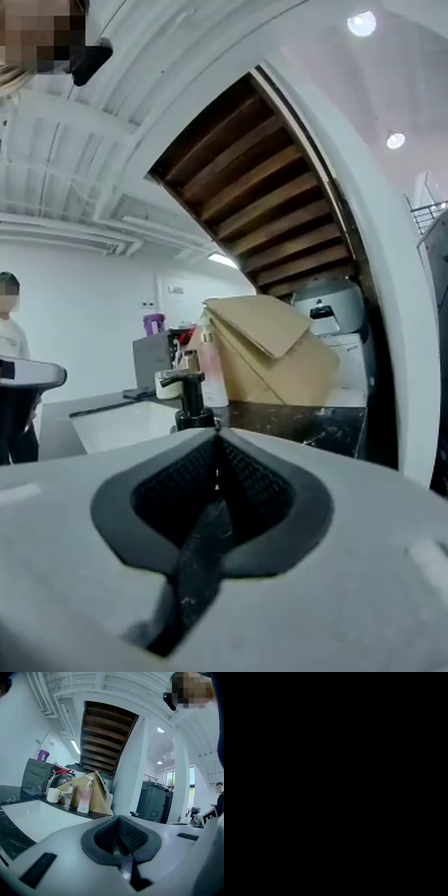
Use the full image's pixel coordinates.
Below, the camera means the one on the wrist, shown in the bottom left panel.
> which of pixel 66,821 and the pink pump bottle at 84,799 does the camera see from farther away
the pink pump bottle at 84,799
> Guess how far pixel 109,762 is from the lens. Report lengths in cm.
213.2cm
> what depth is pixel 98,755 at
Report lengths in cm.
207.0cm
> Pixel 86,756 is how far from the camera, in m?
2.015m
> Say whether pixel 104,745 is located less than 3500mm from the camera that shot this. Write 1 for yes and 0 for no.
1
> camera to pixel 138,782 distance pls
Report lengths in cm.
80.4cm
